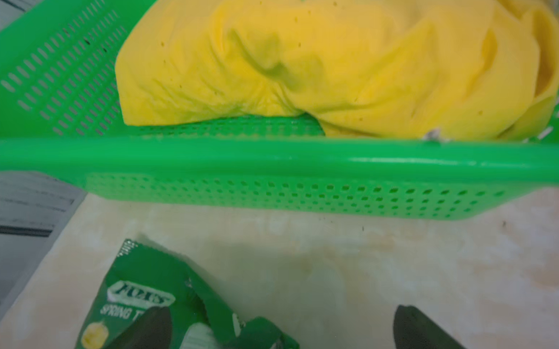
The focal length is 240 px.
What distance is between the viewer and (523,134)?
14.1 centimetres

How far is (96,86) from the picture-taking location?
208 millimetres

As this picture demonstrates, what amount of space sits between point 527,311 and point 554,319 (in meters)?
0.01

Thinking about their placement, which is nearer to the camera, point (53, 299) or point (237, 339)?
point (237, 339)

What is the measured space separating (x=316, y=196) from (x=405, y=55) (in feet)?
0.30

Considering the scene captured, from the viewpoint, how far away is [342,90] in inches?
6.05

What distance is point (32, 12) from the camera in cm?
16.5

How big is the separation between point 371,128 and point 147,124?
19.4 centimetres

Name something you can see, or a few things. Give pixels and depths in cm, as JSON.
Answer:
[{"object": "basket", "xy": [256, 157], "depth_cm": 9.0}, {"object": "green snack packet", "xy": [189, 321], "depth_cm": 12.7}, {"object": "roll", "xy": [331, 56], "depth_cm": 14.6}]

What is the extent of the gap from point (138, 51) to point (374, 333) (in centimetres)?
24.7

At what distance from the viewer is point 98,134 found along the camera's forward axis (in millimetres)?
207

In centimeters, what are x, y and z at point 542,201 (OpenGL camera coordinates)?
(16.4, -1.6, -15.7)

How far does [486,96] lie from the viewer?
0.423 ft

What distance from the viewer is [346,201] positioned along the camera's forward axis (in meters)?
0.14

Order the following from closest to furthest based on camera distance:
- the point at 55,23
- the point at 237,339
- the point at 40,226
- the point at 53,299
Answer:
the point at 237,339 → the point at 53,299 → the point at 55,23 → the point at 40,226

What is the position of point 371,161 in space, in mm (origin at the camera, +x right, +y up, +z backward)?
(32, 4, -85)

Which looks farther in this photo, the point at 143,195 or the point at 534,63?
the point at 143,195

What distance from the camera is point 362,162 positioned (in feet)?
0.28
